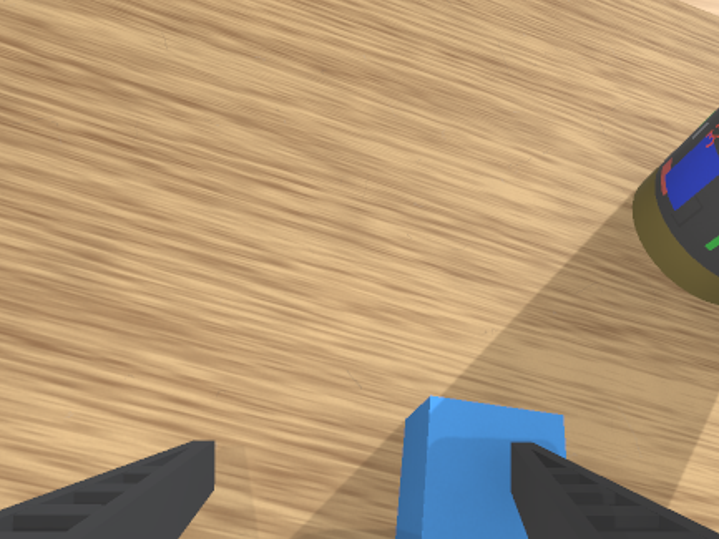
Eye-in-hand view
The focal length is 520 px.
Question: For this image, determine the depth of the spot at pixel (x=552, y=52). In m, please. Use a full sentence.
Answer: The spot at pixel (x=552, y=52) lies at roughly 0.244 m from the camera.

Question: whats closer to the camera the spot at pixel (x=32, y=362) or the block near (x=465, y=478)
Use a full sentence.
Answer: Depth-wise, of the spot at pixel (x=32, y=362) and the block near (x=465, y=478), the nearer is the block near (x=465, y=478).

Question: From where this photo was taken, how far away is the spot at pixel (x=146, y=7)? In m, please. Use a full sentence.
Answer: From the viewpoint of this photo, the spot at pixel (x=146, y=7) is 0.209 m away.

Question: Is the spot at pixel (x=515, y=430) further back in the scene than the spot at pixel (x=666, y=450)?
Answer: nope

